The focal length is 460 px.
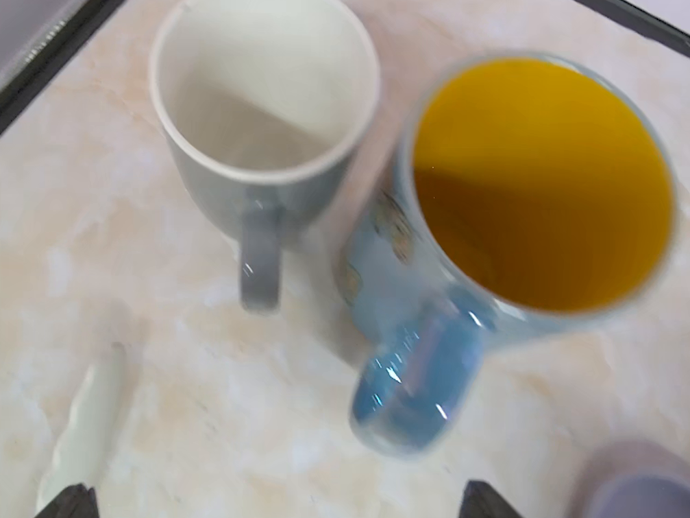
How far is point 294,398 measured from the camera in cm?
22.3

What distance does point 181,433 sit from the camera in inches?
8.16

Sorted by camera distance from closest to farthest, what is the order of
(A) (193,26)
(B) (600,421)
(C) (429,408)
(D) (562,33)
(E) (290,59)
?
(C) (429,408), (A) (193,26), (E) (290,59), (B) (600,421), (D) (562,33)

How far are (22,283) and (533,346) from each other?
26.2cm

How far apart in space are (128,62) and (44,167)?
78 millimetres

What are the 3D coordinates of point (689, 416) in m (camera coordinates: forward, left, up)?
(0.259, -0.166, -0.073)

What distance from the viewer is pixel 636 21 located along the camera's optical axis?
1.124ft

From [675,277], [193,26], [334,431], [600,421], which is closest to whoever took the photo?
[193,26]

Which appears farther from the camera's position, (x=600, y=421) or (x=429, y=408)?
(x=600, y=421)

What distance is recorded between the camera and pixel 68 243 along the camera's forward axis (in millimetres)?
220

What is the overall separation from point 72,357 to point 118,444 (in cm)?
4.6

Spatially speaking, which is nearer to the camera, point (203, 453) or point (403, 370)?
point (403, 370)

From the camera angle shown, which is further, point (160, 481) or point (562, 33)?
point (562, 33)

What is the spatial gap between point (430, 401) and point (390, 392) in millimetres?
11

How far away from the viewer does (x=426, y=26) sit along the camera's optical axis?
0.304m

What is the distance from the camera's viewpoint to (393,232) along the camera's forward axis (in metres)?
0.149

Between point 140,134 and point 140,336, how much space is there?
108 mm

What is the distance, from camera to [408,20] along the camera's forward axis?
30.3cm

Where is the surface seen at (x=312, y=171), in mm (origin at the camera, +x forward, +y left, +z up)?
(152, 12, 27)

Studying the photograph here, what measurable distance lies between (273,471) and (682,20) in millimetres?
389

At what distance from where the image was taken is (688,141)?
1.025 feet

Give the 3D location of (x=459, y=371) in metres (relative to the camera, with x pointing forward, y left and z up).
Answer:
(0.140, -0.031, -0.030)

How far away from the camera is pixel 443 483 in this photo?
226mm
